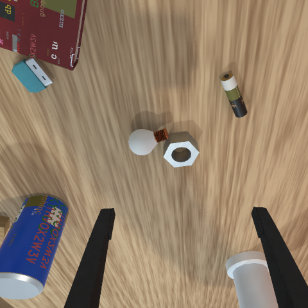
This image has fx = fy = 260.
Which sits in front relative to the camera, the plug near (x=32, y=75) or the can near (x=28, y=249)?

the plug

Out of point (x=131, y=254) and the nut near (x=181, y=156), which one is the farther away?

point (x=131, y=254)

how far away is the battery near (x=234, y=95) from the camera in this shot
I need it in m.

0.265 m

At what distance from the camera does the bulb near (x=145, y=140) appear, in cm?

29.1 cm

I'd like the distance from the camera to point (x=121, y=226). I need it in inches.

17.3 in

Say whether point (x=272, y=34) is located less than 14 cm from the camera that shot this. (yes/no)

no

